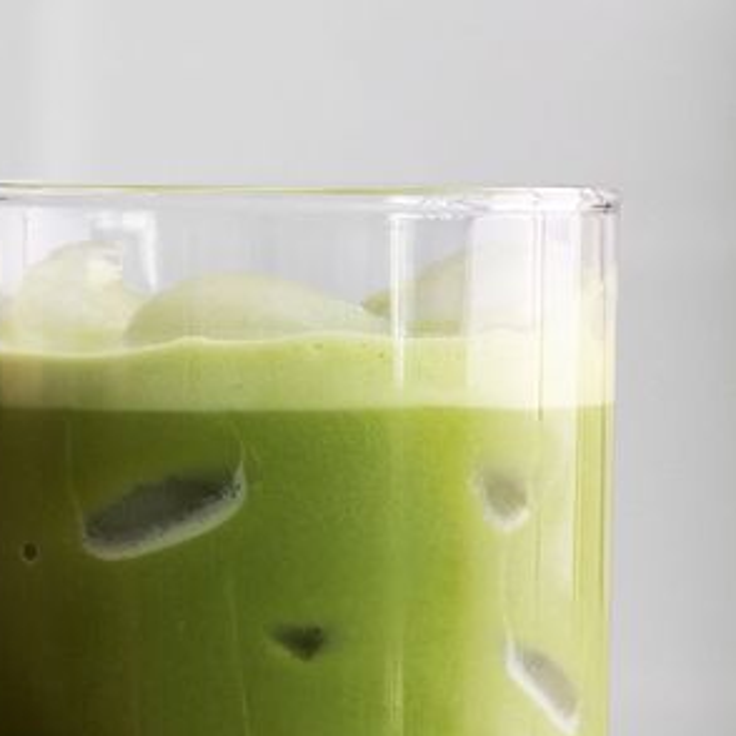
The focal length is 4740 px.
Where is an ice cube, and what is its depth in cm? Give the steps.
Pixel: (244, 311)
Edge pixels: (138, 311), (366, 311)
Size in pixels = 366 - 138 = 228 px
Physical size ~ 2.2 cm
Depth = focal length * physical size / size in pixels = 4740 * 2.2 / 228 = 45.7 cm
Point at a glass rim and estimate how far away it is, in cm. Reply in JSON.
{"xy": [296, 196], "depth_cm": 46.3}
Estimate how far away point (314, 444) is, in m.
0.463
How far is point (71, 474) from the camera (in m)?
0.469
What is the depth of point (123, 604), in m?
0.467
